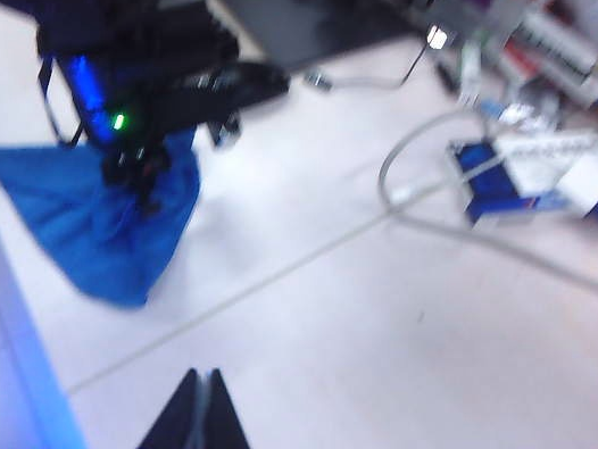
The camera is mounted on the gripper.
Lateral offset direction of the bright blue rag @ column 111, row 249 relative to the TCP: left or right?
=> Left, as far as I can tell.
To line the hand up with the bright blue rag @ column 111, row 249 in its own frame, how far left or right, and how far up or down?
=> It's 12.4 centimetres left and 22.4 centimetres down in the gripper's frame.
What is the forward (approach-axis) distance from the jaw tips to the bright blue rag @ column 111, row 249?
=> Roughly 30.2 centimetres ahead of the tips.
